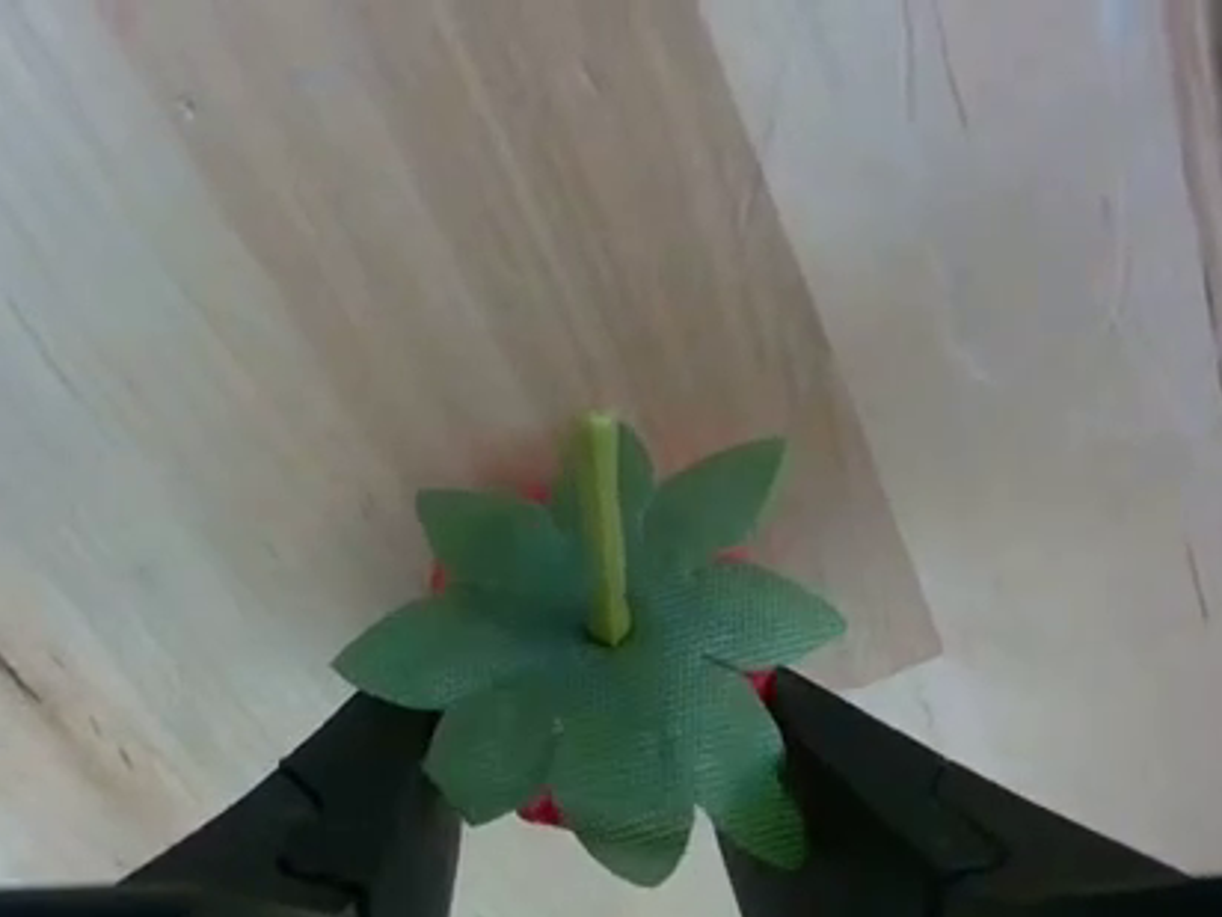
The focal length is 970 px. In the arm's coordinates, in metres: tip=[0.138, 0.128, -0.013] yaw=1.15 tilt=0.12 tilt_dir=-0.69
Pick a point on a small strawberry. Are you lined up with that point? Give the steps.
Small strawberry: pixel (591, 639)
Spot straight below the gripper: (601, 693)
Error right in the image: about -0.003 m
Error up in the image: about 0.018 m
Image right, in the arm's axes = (cos(yaw), sin(yaw)) = (cos(1.15), sin(1.15)) = (0.408, 0.913)
Image up, in the arm's axes = (-sin(yaw), cos(yaw)) = (-0.913, 0.408)
Move = error right * image right + error up * image up = -0.003 * (0.408, 0.913) + 0.018 * (-0.913, 0.408) = (-0.018, 0.005) m
Goal = tip + move = (0.138, 0.128) + (-0.018, 0.005) = (0.120, 0.133) m
Length of the move = sqrt((-0.018)^2 + 0.005^2) = 0.019 m
Lined up (within 0.02 m)? 0.019 < 0.02, so yes
